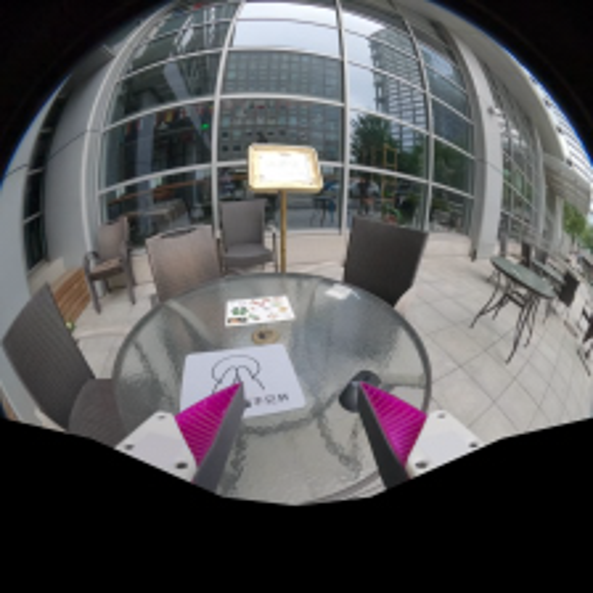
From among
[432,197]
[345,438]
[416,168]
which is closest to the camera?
[345,438]

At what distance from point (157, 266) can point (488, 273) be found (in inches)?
198.77

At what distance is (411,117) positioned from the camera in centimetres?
267.1

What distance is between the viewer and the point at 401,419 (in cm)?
9.6

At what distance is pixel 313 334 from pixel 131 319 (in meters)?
2.227

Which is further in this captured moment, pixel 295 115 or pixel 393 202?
pixel 393 202

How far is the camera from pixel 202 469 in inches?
2.50

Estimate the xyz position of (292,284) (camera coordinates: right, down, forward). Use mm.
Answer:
(-18, -45, 928)

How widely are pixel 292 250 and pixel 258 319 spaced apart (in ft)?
8.539

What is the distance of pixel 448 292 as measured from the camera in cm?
258.4

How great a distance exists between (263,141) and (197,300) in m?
2.690

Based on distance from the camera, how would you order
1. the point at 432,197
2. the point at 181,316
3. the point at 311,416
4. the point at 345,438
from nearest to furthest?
1. the point at 345,438
2. the point at 311,416
3. the point at 181,316
4. the point at 432,197

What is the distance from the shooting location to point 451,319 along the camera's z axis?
205.2cm

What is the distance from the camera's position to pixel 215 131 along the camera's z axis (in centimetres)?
224.5

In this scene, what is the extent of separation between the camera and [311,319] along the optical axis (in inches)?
28.20

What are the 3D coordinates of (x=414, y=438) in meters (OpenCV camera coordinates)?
(0.052, 0.063, 0.078)

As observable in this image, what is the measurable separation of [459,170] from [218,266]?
16.214 ft

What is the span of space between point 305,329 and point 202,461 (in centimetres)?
60.4

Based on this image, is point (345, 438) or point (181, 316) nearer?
point (345, 438)

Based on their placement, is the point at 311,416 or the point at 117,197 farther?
the point at 117,197

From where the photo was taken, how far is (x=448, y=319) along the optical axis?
2053 mm

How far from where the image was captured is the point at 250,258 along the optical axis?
2.335 meters

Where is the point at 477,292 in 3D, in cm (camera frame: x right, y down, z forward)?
(263.7, -4.7, 260.3)
